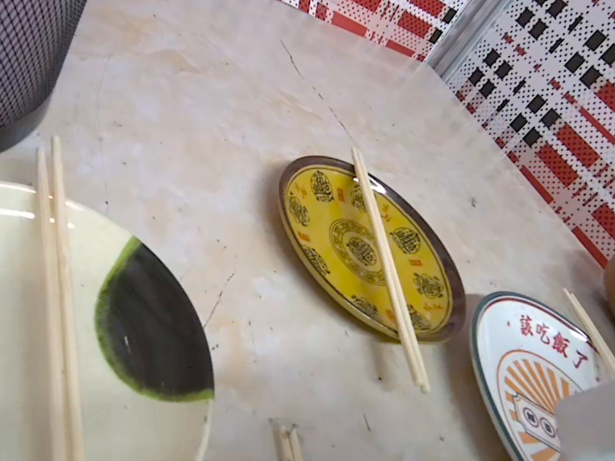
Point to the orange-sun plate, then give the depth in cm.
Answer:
[538,382], 36.8 cm

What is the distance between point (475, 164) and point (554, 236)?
4.61 inches

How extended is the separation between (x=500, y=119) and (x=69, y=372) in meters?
0.781

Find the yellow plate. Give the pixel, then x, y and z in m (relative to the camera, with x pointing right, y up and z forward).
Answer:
(349,243), at (0.027, -0.009, 0.352)

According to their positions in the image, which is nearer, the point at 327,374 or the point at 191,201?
the point at 327,374

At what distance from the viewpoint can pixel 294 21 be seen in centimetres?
60.6

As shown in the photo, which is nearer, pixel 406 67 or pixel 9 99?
pixel 9 99

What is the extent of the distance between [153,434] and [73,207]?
100mm

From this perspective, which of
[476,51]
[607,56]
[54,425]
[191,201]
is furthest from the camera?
[476,51]

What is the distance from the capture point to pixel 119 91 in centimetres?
32.4

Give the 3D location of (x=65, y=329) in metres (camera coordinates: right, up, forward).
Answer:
(-0.093, -0.035, 0.186)

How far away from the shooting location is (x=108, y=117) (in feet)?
0.990

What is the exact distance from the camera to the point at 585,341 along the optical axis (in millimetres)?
418

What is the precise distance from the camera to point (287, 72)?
0.499 metres

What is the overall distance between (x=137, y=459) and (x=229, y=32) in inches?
15.61

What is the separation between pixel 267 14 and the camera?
57.3 cm

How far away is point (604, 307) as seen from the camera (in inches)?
21.87

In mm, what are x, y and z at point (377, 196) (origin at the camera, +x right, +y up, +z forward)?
(52, 24, 407)

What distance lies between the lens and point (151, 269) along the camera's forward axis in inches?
8.89
